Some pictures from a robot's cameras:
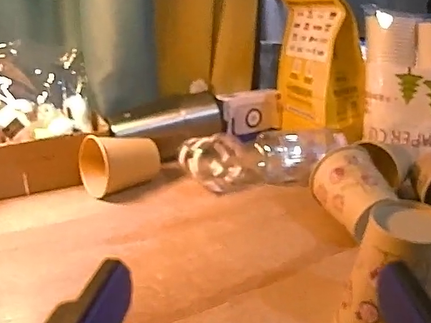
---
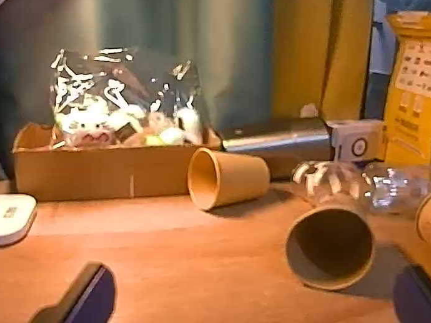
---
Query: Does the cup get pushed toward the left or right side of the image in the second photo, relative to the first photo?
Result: Right
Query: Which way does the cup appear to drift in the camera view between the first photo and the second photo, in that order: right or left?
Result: Right
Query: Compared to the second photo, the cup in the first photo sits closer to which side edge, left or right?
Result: Left
